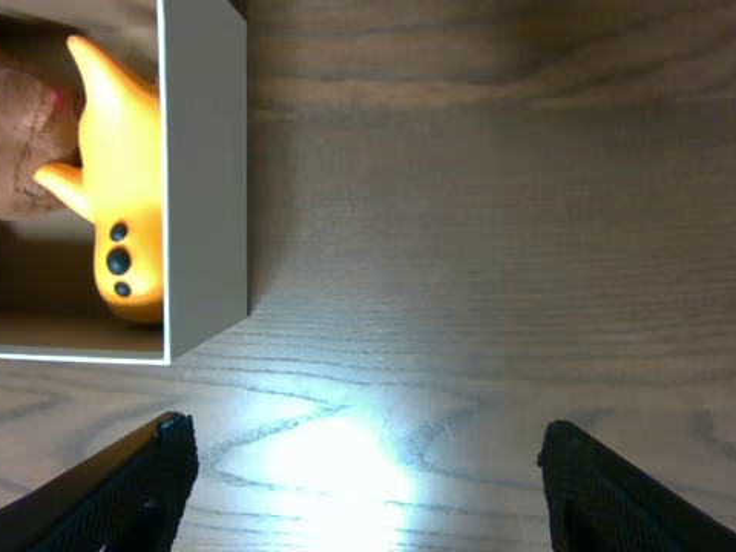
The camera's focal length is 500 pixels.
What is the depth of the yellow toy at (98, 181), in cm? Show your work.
True size: about 12.3 cm
Edge pixels: (96, 46), (101, 294)
Size in the image = sqrt((101 - 96)^2 + (294 - 46)^2) = 248 px
Depth = focal length * true size / size in the image = 500 * 12.3 / 248 = 24.8 cm
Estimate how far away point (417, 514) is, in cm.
31.9
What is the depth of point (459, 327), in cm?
30.5
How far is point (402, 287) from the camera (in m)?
0.307
